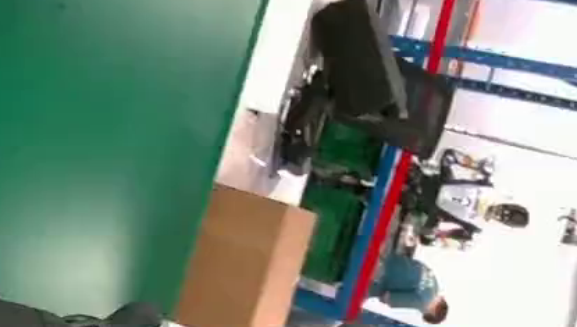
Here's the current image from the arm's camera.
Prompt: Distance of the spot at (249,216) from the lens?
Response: 84.3 centimetres

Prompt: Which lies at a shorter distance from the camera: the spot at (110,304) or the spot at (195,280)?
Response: the spot at (110,304)

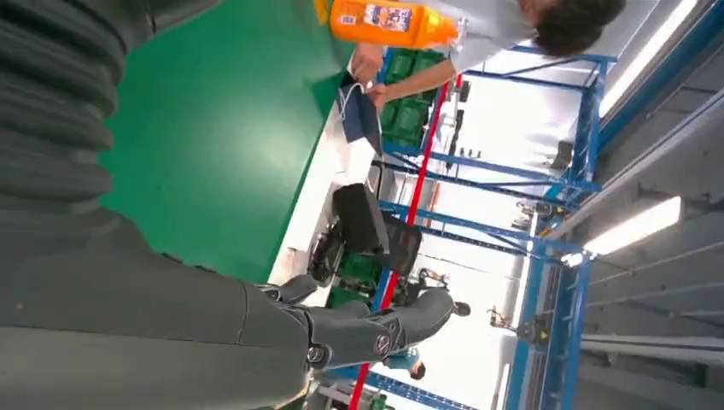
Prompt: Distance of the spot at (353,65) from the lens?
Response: 101.6 centimetres

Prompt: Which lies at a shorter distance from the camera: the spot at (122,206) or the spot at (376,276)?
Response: the spot at (122,206)

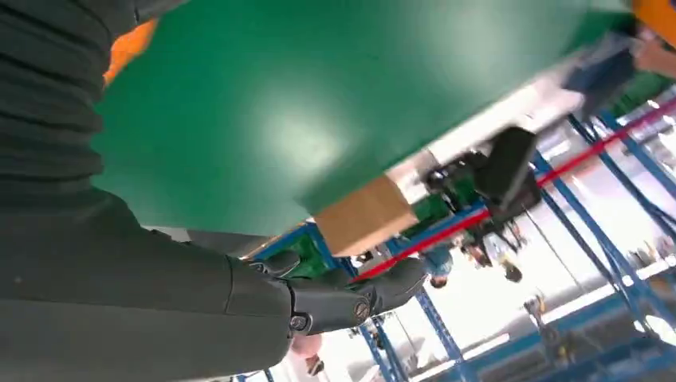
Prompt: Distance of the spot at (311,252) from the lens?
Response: 267.3 centimetres

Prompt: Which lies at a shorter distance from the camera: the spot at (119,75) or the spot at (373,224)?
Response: the spot at (119,75)

